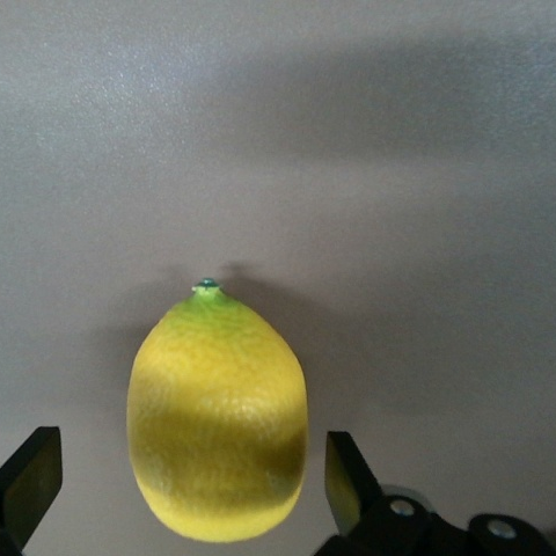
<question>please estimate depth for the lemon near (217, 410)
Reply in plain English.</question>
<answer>It's about 12.7 centimetres away.</answer>
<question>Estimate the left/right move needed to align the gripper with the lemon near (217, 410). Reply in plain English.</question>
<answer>0.9 centimetres right.</answer>
